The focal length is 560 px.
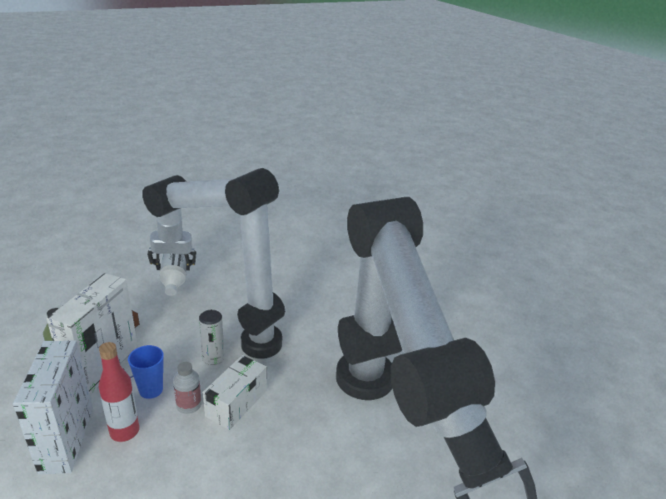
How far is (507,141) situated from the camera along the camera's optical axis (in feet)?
9.002

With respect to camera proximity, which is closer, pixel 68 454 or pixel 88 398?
pixel 68 454

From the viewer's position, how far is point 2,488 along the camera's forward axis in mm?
1045

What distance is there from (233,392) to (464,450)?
1.762ft

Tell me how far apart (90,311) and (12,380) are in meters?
0.285

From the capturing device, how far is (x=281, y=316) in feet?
4.489

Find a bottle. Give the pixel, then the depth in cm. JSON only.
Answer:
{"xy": [186, 388], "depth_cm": 117.8}

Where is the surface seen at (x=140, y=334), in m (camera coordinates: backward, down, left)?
(-1.421, 0.216, 0.488)

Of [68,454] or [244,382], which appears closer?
[68,454]

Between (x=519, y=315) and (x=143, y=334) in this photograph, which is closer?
(x=143, y=334)

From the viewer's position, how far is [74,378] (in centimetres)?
109.7

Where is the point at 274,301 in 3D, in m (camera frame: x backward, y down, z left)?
(-1.346, 0.125, 0.141)

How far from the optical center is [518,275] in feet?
5.755

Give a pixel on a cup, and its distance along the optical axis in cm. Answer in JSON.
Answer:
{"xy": [147, 376], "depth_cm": 120.0}

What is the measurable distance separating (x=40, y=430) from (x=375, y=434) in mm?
652

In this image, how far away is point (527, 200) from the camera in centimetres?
221.2

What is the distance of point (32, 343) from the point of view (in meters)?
1.372

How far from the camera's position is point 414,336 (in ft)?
2.841

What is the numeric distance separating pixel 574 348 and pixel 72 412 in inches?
47.65
